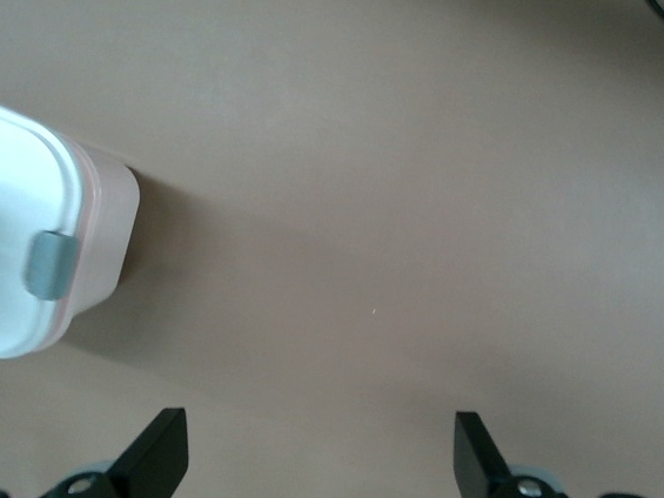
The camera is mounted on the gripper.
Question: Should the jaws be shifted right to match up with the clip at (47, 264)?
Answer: no

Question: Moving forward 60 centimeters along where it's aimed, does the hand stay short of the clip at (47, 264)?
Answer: no

